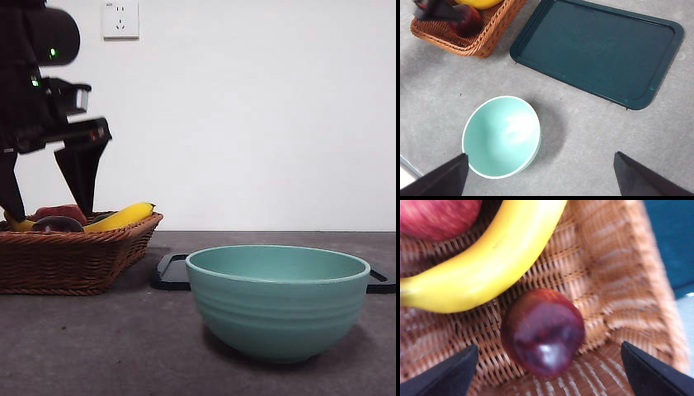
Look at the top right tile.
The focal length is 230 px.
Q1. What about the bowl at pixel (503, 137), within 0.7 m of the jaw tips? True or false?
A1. True

